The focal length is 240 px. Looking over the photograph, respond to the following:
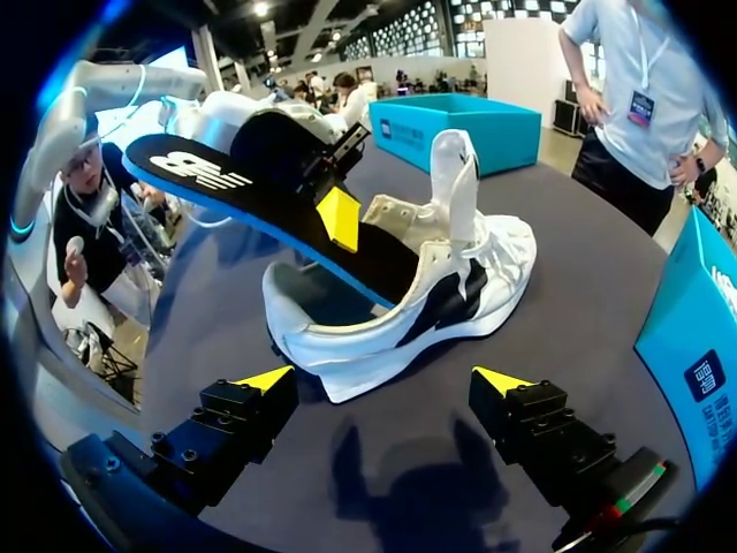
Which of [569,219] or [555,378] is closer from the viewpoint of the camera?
[555,378]

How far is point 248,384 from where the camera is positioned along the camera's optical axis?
0.07 metres

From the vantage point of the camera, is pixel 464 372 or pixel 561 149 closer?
pixel 464 372

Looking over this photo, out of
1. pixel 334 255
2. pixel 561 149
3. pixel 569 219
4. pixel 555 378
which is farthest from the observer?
pixel 561 149

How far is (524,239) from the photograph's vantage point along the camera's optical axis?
228mm

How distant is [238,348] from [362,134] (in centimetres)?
26.8

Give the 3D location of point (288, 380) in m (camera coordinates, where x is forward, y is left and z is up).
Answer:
(0.096, 0.043, -0.043)

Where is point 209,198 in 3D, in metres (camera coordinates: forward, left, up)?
(0.086, 0.081, 0.039)

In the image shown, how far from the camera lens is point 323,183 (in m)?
0.16

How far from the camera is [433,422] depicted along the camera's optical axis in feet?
0.58

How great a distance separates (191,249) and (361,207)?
0.42 meters

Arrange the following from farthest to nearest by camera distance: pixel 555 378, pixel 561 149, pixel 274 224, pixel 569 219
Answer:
pixel 561 149, pixel 569 219, pixel 555 378, pixel 274 224

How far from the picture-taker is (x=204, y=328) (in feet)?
0.90

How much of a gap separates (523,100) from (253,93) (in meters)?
5.38

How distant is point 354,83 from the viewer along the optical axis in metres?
1.56

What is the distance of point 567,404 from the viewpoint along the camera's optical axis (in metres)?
0.16

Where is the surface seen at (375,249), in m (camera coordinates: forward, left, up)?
(0.163, 0.006, 0.023)

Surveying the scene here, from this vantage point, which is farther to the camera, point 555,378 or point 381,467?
point 555,378

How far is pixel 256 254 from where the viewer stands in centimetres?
36.6

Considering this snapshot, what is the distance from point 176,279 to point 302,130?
0.43 m

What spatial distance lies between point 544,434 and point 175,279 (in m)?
0.59

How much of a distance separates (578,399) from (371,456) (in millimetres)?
197

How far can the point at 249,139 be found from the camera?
0.15 metres
